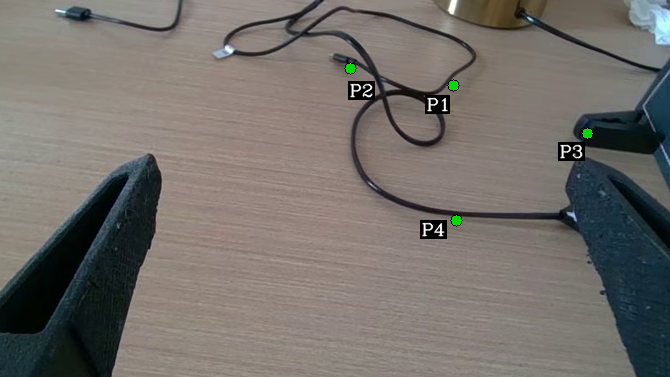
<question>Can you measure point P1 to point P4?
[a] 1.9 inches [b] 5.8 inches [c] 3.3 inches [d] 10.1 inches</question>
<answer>b</answer>
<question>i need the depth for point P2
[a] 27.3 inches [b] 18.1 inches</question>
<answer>b</answer>
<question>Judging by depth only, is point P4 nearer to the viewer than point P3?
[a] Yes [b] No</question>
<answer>a</answer>
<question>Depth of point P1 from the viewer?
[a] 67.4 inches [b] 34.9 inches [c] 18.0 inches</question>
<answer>c</answer>
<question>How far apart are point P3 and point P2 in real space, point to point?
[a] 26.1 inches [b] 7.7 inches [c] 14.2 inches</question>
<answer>b</answer>
